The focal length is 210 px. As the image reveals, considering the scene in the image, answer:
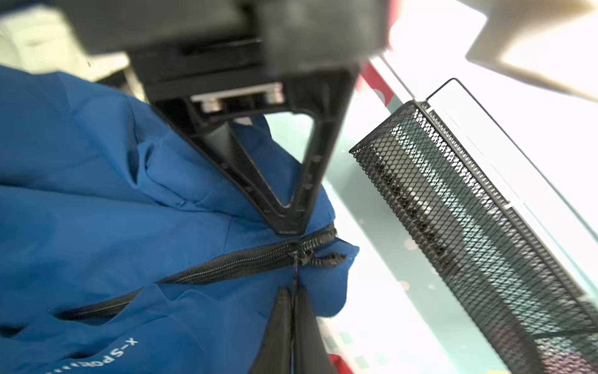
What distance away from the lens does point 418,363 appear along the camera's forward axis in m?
0.462

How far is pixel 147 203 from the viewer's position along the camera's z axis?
14.1 cm

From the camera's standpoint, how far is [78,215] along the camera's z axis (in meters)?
0.136

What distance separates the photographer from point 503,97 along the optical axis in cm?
33.3

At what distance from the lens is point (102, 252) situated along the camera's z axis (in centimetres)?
13.9

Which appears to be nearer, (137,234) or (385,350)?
(137,234)

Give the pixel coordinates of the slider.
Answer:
[301,258]

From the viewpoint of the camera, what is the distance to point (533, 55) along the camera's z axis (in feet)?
0.201

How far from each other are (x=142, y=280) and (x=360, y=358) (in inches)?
21.81

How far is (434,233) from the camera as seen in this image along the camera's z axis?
24.0 centimetres

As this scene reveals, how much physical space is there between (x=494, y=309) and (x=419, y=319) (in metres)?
0.257

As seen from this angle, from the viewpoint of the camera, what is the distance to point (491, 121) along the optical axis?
0.344 meters

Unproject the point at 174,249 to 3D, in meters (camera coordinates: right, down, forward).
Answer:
(-0.082, 0.038, 0.137)

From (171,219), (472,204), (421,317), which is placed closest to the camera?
(171,219)

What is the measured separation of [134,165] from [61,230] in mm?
61

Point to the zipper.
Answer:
(244,260)

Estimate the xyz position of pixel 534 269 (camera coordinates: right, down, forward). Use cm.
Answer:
(21.3, 6.9, 20.0)

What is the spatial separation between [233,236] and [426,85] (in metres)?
0.401

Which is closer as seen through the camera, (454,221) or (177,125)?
(177,125)
